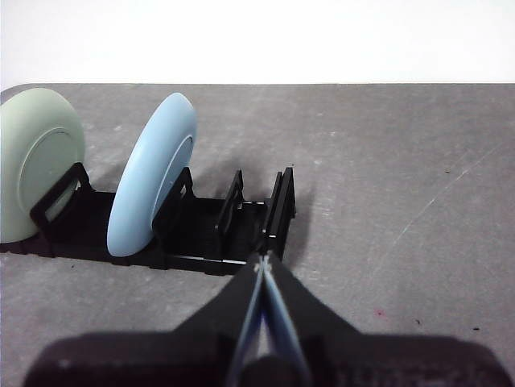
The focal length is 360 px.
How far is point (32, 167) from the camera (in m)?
0.422
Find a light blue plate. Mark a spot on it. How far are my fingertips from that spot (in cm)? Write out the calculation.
Where the fingertips would meet: at (263, 262), depth ≈ 13.4 cm
Light blue plate: at (162, 152), depth ≈ 34.6 cm
Forward = object depth - fingertip depth = 34.6 - 13.4 = 21.2 cm
Right of the fingertips ≈ -9.7 cm
Down from the fingertips ≈ -6.4 cm
Total distance = √(forward² + right² + down²) = √(21.2² + (-9.7)² + (-6.4)²) = 24.2 cm
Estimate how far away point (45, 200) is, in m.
0.458
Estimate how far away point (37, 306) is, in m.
0.422
